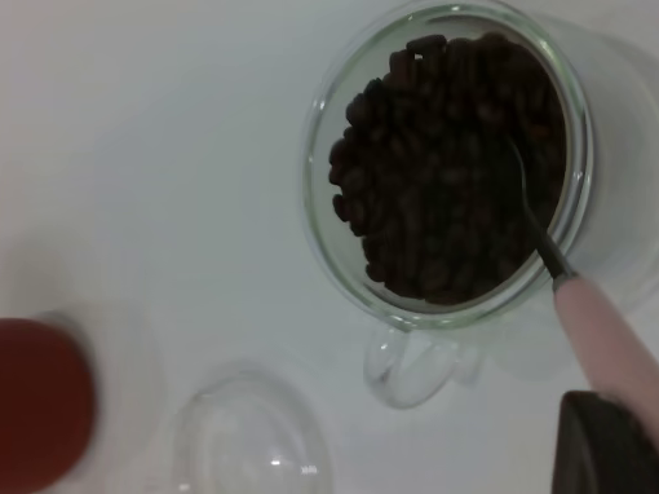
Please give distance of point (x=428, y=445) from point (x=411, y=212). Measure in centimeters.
11.2 centimeters
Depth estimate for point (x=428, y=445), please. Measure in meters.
0.298 meters
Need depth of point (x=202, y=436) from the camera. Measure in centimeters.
36.9 centimeters
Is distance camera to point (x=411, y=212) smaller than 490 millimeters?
yes
